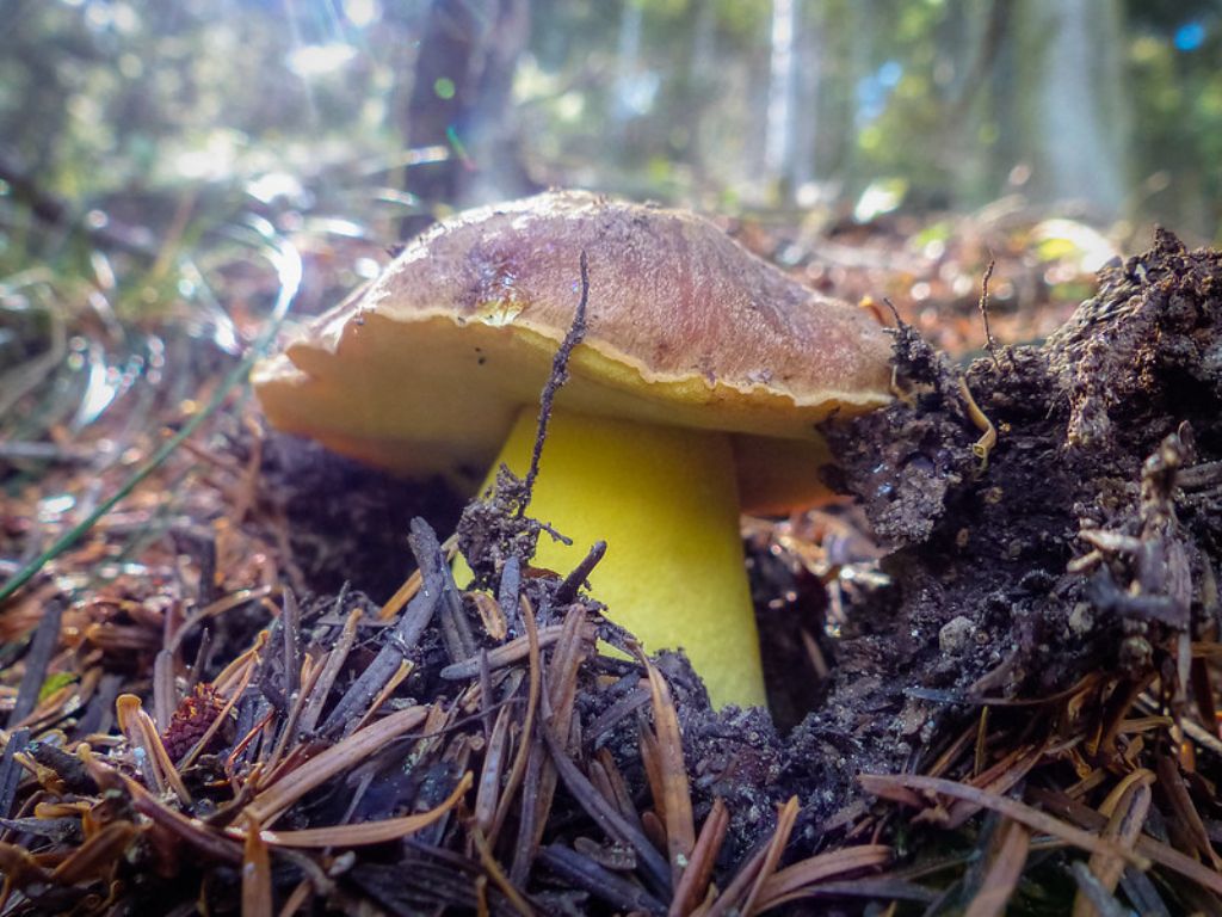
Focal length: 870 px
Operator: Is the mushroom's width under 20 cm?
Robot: yes
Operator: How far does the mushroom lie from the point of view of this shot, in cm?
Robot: Roughly 12.7 cm.
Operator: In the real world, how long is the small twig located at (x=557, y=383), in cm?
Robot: 3.4 cm, roughly.
